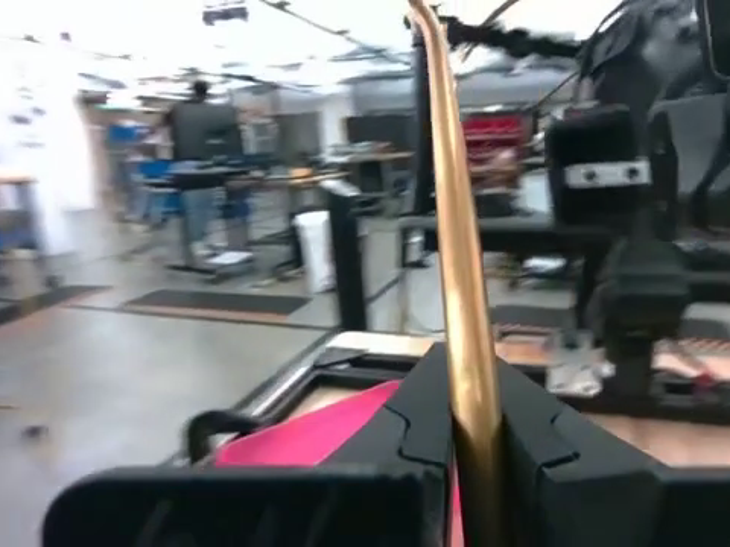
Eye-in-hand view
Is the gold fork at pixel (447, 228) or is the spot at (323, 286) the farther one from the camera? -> Seen from the camera, of the gold fork at pixel (447, 228) and the spot at (323, 286) the further one is the spot at (323, 286).
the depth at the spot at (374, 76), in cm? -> The camera sees the spot at (374, 76) at a depth of 517.7 cm.
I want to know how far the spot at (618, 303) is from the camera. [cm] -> The camera is separated from the spot at (618, 303) by 46.0 cm.
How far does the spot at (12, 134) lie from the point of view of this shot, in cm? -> The spot at (12, 134) has a depth from the camera of 481.0 cm.
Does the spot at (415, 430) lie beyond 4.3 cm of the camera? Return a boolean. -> True
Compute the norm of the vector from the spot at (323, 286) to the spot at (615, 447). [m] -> The distance of the spot at (323, 286) from the spot at (615, 447) is about 3.844 m.
